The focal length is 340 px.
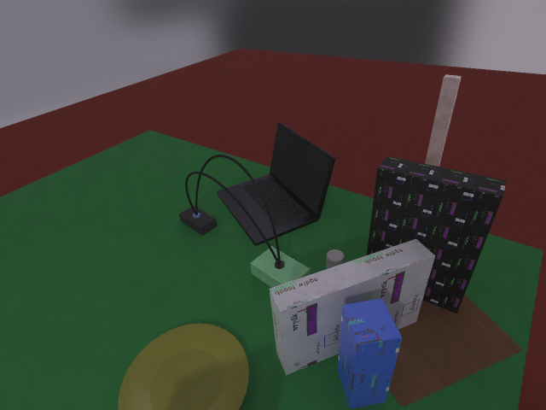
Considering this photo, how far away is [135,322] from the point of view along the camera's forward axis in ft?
2.554

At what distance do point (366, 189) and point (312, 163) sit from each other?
1.339m

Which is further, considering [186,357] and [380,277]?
[186,357]

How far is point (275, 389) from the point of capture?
25.02 inches

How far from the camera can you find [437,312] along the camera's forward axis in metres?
0.743

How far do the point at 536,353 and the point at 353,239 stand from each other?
3.154 ft

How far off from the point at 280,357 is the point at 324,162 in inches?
20.84

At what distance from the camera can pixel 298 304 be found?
0.547m

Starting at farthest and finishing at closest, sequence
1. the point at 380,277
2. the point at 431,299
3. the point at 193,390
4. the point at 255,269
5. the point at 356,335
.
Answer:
1. the point at 255,269
2. the point at 431,299
3. the point at 193,390
4. the point at 380,277
5. the point at 356,335

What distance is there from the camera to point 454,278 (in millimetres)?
691

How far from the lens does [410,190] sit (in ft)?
2.108

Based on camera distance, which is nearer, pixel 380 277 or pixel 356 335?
pixel 356 335

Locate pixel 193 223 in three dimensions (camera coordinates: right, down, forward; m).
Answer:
(-0.237, 0.055, 1.012)

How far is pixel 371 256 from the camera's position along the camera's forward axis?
0.620m

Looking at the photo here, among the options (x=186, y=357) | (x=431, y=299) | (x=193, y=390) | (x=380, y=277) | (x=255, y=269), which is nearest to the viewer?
(x=380, y=277)

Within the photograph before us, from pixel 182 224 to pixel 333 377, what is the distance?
63.6 centimetres

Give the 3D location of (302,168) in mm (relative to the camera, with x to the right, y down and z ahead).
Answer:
(92, -113, 1062)

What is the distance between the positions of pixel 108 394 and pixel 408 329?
61.0 cm

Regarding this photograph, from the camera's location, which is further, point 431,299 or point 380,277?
point 431,299

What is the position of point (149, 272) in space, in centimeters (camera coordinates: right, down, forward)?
(-32.8, 17.8, 90.5)

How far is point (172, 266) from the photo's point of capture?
917 millimetres

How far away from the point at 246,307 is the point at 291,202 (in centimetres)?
41.3

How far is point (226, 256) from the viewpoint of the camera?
36.67 inches
